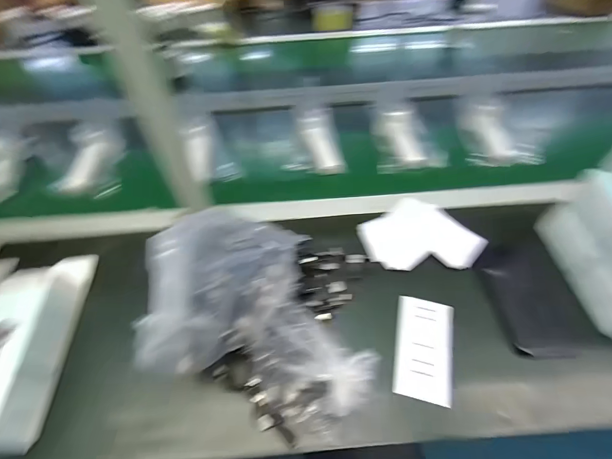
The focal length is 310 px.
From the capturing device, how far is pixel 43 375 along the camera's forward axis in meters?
0.370

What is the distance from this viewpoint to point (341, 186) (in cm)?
82.9

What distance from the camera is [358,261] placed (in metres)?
0.436

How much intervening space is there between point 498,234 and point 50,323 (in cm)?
61.4

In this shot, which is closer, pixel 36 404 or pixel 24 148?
pixel 36 404

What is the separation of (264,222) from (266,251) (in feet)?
0.266

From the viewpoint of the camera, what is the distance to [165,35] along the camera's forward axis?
39.48 inches

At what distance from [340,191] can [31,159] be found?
0.675m

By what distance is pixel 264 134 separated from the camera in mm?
829

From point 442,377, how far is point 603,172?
1.019 ft

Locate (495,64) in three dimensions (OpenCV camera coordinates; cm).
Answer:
(59.9, -52.0, 98.5)

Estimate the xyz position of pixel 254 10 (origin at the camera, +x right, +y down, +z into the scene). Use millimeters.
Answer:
(-188, -803, 1143)

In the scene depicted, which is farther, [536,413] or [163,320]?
[536,413]

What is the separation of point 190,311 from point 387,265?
0.857 feet

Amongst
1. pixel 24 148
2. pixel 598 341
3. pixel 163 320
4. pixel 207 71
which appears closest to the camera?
pixel 163 320

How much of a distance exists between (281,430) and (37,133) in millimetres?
762

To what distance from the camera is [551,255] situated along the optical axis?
0.439 metres

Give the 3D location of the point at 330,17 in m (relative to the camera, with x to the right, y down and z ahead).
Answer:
(0.087, -0.746, 1.098)

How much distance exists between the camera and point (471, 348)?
1.295 ft

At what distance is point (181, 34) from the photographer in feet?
3.374

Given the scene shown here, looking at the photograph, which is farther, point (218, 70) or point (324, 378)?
point (218, 70)

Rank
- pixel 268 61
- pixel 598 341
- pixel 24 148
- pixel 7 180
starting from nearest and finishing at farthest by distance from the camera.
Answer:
1. pixel 598 341
2. pixel 7 180
3. pixel 24 148
4. pixel 268 61

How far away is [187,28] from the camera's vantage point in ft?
3.399
